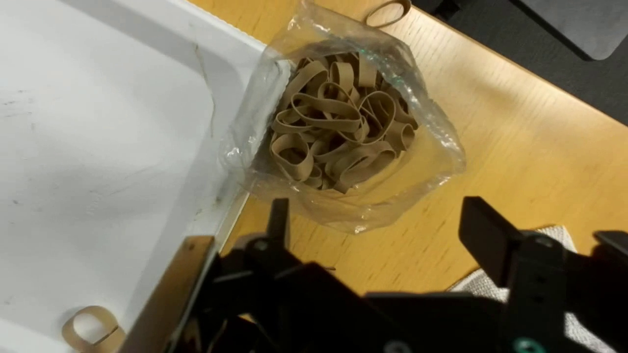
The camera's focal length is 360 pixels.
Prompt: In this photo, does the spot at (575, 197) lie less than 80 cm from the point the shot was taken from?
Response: Yes.

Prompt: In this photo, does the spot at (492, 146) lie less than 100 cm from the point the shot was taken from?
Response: Yes.

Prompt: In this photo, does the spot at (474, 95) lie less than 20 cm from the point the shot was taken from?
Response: No.

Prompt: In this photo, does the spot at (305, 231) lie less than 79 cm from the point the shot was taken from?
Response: Yes.

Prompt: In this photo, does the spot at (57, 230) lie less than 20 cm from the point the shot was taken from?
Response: No.

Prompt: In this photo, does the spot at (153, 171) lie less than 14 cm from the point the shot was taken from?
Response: No.

